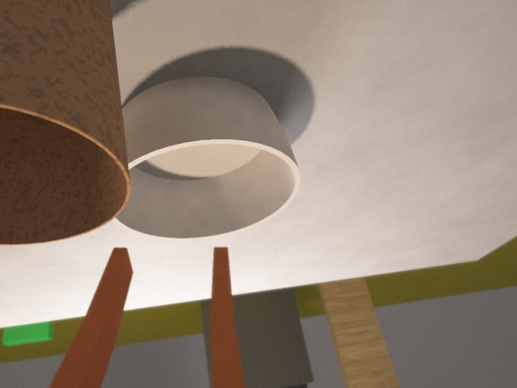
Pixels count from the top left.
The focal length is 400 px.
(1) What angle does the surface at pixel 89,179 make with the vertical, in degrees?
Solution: 3
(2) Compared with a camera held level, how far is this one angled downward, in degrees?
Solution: 28
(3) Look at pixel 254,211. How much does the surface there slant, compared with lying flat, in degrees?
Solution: 87
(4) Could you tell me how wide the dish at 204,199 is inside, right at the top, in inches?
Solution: 5.1
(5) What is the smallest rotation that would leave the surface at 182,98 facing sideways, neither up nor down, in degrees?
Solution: 9
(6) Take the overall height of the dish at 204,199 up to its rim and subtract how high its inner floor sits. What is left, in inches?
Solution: 2.1
